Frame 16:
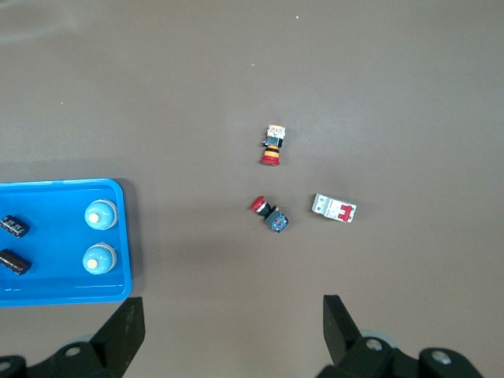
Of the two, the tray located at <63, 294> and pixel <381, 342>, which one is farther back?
The tray located at <63, 294>
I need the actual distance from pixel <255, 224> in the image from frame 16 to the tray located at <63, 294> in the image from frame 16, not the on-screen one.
Around 44.6 cm
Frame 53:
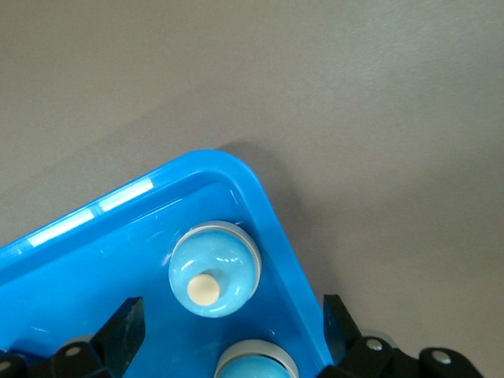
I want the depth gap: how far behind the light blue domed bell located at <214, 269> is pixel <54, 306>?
Around 5.8 cm
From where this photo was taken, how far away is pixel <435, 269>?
Around 21.3 cm
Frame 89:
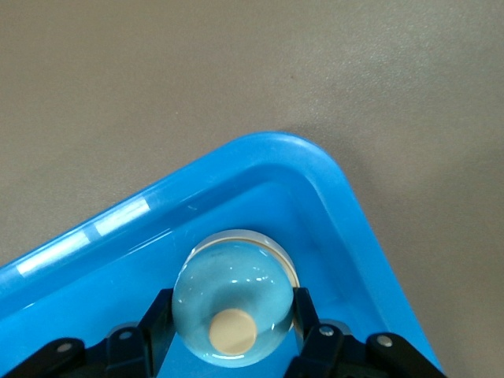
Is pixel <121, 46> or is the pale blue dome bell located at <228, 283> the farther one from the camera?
Pixel <121, 46>
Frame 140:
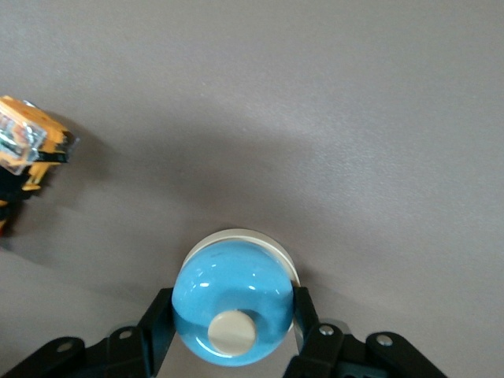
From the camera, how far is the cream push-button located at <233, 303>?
Around 12.5 cm
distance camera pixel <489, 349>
Around 16.7 cm
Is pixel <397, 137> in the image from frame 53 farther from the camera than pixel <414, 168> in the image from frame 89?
Yes
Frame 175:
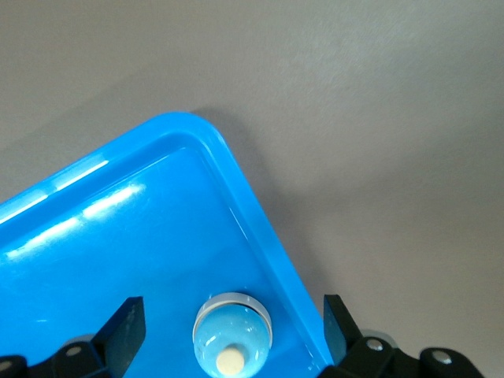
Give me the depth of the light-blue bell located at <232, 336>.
Around 22.5 cm
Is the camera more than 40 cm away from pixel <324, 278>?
No
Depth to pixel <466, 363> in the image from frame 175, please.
Around 9.3 cm
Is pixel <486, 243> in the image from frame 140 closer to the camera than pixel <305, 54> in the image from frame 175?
Yes
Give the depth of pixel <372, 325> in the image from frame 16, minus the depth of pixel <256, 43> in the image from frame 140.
51.8 cm
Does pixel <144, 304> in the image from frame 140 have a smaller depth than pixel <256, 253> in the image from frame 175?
Yes
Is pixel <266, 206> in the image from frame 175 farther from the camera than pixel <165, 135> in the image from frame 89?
Yes
